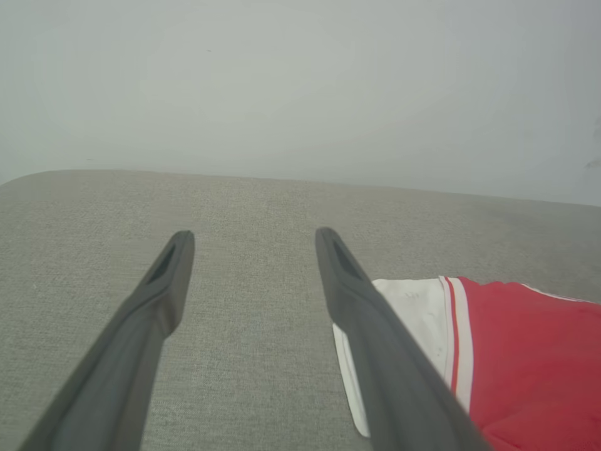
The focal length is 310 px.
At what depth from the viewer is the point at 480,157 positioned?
680 mm

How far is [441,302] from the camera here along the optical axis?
0.285 metres

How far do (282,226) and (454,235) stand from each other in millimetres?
211

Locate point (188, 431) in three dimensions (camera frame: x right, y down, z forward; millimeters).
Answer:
(-69, 127, 182)

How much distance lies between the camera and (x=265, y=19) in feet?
1.633

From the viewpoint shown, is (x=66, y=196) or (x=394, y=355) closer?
(x=394, y=355)

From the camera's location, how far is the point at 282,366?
0.727ft

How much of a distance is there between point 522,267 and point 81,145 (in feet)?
2.536

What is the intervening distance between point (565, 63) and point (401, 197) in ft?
1.470

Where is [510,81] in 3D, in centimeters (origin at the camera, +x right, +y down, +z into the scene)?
(39.5, -27.2, 59.5)

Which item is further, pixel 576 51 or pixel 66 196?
pixel 576 51

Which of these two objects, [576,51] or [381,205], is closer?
[381,205]

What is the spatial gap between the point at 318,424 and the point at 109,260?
23.1 centimetres

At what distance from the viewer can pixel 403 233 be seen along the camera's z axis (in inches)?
14.86

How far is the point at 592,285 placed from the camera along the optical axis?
344 millimetres

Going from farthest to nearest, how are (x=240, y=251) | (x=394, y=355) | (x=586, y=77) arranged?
1. (x=586, y=77)
2. (x=240, y=251)
3. (x=394, y=355)

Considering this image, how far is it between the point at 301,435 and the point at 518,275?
0.930 feet

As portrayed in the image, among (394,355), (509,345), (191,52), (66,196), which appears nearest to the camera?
(394,355)

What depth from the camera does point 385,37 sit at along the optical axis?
1.747 ft

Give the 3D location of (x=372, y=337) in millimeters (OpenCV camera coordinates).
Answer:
(16, 25, 69)

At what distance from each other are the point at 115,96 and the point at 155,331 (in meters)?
0.636

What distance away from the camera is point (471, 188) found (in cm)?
72.3

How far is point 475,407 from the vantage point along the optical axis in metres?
0.208
